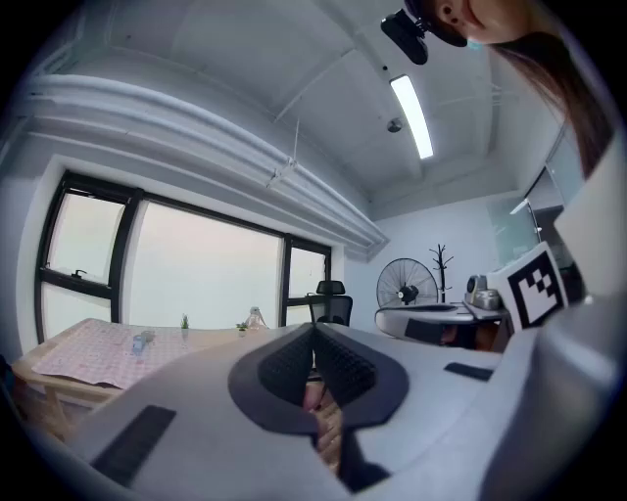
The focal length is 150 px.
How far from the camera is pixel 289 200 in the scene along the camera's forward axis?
1.60 metres

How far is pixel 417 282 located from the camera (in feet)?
4.58

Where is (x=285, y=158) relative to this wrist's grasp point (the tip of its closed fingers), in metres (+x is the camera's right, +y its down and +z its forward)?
(-0.214, -0.757, 0.898)

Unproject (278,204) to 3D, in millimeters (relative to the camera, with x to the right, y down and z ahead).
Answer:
(-377, -513, 1576)

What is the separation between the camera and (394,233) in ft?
9.25

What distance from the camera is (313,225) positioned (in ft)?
6.39

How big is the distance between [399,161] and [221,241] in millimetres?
3149

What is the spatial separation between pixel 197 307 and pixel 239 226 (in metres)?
0.95

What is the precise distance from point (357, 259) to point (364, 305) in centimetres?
96.2

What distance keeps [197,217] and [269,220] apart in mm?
754

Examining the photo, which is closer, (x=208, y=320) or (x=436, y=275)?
(x=208, y=320)

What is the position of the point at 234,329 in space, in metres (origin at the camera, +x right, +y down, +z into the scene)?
(-0.619, 0.632, 1.009)

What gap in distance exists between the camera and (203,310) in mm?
1160

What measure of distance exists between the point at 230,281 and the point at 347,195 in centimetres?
233.6

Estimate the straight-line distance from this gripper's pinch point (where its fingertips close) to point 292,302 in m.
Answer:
1.91

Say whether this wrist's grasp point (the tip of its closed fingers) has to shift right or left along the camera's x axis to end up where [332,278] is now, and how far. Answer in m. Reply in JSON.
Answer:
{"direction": "right", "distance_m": 0.327}

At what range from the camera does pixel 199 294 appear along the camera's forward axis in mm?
1165

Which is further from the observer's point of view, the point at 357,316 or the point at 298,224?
the point at 357,316

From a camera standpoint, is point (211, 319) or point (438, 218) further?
point (438, 218)

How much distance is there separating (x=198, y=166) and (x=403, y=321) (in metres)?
1.58

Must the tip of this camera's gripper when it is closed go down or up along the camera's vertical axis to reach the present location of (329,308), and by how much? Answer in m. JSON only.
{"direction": "down", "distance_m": 0.644}

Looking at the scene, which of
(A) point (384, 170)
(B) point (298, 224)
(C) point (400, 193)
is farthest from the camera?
(C) point (400, 193)

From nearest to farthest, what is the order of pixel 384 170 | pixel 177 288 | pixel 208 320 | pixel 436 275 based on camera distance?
pixel 177 288, pixel 208 320, pixel 436 275, pixel 384 170

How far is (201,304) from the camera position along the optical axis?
1.16m

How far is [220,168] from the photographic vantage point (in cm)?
106.5

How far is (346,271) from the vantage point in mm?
2372

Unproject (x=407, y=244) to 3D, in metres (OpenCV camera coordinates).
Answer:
(1.856, -0.115, 2.613)
